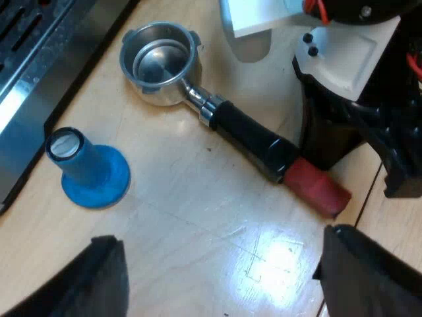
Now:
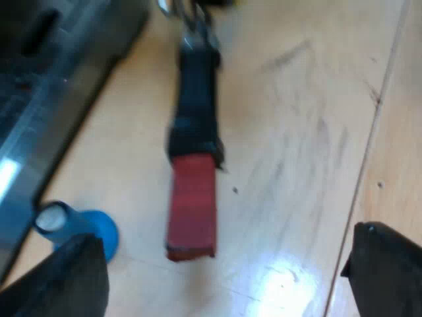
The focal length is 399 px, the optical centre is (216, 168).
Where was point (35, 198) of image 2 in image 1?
[48, 126]
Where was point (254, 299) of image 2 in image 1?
[260, 258]
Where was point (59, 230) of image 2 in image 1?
[73, 158]
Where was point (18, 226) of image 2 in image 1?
[27, 150]
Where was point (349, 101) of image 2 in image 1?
hidden
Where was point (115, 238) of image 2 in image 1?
[126, 178]
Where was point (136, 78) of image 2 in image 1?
[165, 12]
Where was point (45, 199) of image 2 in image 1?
[60, 127]
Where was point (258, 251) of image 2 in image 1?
[270, 212]
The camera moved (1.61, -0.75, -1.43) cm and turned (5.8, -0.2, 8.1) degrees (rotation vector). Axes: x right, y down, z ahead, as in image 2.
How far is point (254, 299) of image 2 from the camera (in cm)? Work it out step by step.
Match in image 1: (260, 258)
Lens distortion: small
Corrected for the turn = (260, 258) rotated by (-5.8, 0.2, -8.1) degrees = (278, 294)
Parallax in x = 278 - 254 = 24 px
Pixels from centre = 278 - 216 = 62 px
Depth = (focal length * move right - pixels from centre * move ahead) / parallax = (399 * 1.61 - 62 * (-1.43)) / 24 = (642.39 - (-88.66)) / 24 = 731.05 / 24 = 30.5 cm
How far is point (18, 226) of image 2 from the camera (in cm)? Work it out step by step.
Match in image 1: (27, 150)
Lens distortion: small
Corrected for the turn = (27, 150) rotated by (-5.8, 0.2, -8.1) degrees = (30, 217)
Parallax in x = 30 - 18 = 12 px
Pixels from centre = 30 - 216 = -186 px
Depth = (focal length * move right - pixels from centre * move ahead) / parallax = (399 * 1.61 - (-186) * (-1.43)) / 12 = (642.39 - 265.98) / 12 = 376.41 / 12 = 31.4 cm
